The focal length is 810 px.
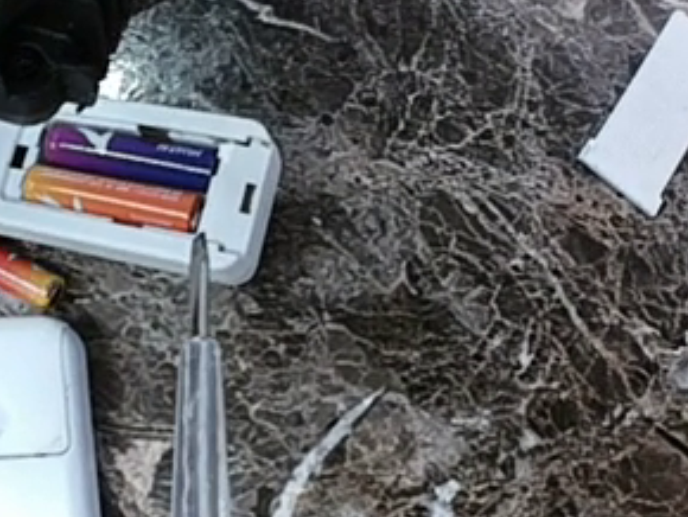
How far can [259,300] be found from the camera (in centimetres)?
20.7

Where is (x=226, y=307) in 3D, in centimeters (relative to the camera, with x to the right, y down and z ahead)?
(-3.0, 1.2, 20.7)

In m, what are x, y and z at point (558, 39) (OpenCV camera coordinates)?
(0.063, -0.062, 0.224)

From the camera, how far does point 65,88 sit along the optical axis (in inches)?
4.54

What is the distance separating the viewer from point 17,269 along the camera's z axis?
196 millimetres

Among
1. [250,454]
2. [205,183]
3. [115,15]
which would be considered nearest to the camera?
[115,15]

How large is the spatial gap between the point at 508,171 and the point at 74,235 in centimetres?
11.4

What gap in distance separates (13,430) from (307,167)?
0.10 m

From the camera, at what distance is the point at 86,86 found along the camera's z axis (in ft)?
0.38

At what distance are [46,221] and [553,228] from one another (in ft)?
0.43

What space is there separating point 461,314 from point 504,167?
0.135 feet

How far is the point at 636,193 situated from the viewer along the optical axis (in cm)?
21.5

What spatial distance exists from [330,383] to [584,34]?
4.82 inches

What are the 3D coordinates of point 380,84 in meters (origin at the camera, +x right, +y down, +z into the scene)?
(0.011, -0.047, 0.219)

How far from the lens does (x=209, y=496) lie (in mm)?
97

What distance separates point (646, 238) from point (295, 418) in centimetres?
10.7

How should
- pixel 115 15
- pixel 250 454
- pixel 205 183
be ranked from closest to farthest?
pixel 115 15
pixel 205 183
pixel 250 454

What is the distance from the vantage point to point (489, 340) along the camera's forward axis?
0.21 meters

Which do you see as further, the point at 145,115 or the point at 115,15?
the point at 145,115

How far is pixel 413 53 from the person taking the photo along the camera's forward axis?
0.22 m

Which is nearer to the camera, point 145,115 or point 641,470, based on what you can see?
point 145,115

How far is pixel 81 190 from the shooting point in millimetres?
180

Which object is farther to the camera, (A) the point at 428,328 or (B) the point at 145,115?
(A) the point at 428,328
